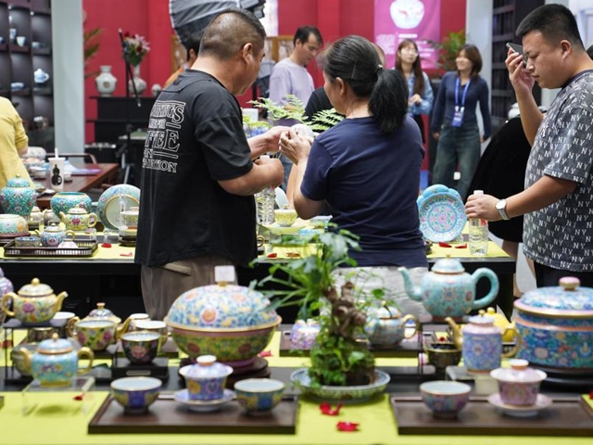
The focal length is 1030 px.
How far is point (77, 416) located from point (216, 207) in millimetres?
1011

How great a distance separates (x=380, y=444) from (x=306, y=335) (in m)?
0.55

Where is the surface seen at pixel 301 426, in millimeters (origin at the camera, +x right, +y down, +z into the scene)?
(10, 406, 2051)

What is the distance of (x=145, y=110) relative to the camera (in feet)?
37.2

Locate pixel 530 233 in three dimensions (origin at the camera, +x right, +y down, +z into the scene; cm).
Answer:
(75, 3, 332)

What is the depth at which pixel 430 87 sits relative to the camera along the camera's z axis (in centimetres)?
1033

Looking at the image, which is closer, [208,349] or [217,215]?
[208,349]

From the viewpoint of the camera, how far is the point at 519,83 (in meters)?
3.50

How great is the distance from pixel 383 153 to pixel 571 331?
3.42 ft

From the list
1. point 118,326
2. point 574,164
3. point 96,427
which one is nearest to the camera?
point 96,427

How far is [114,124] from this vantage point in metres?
11.6

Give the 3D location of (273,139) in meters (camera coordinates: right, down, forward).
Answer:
(-0.08, -0.27, 3.42)

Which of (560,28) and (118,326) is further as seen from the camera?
(560,28)

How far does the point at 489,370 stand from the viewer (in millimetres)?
2185

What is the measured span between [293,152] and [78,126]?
28.2 ft

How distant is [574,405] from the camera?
2122 millimetres

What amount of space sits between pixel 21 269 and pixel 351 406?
2066 mm

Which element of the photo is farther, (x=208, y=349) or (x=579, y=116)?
(x=579, y=116)

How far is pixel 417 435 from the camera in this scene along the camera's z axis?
1999mm

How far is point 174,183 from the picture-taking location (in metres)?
2.98

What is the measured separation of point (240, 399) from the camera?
2.07 metres

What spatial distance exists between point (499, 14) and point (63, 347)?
10.6m

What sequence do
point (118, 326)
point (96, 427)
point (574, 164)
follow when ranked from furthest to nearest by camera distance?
point (574, 164) > point (118, 326) > point (96, 427)
